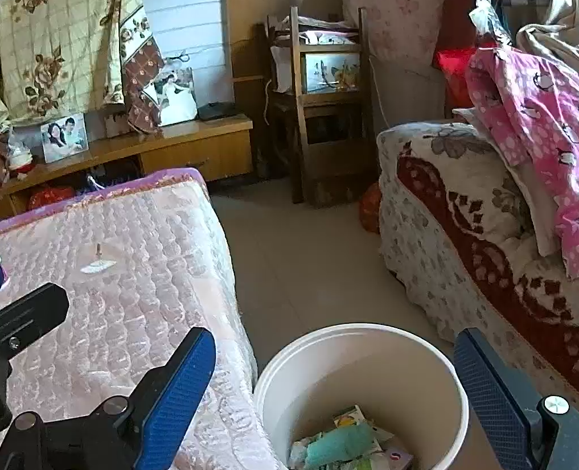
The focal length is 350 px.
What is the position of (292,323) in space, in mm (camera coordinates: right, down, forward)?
(6, 263, 1025)

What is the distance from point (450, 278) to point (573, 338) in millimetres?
357

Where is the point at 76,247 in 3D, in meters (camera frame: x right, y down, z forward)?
(-0.421, 0.022, 0.599)

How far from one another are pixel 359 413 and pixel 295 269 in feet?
2.41

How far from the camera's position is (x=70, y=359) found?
0.35m

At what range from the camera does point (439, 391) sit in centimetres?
41.3

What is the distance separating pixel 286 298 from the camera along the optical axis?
112.1 centimetres

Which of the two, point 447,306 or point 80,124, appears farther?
point 80,124

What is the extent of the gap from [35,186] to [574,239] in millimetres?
1987

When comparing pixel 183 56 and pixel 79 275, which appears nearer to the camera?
pixel 79 275

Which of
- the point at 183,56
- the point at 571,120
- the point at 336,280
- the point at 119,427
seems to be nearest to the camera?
the point at 119,427

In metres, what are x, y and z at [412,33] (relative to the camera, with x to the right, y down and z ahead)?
(0.553, -0.957, 1.390)

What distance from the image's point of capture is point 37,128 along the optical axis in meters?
1.40

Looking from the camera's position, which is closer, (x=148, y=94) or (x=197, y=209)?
(x=197, y=209)

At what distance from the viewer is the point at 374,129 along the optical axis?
1556 mm

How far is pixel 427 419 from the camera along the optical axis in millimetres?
447

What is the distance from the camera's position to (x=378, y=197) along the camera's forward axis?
1358 mm

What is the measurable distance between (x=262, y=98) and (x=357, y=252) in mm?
1054

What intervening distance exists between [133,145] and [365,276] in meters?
1.16

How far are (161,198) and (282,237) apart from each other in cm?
73.8

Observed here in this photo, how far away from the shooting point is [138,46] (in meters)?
1.35

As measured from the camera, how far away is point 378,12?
140.1 cm

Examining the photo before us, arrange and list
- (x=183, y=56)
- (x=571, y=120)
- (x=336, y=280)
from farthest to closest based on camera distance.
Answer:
1. (x=183, y=56)
2. (x=336, y=280)
3. (x=571, y=120)
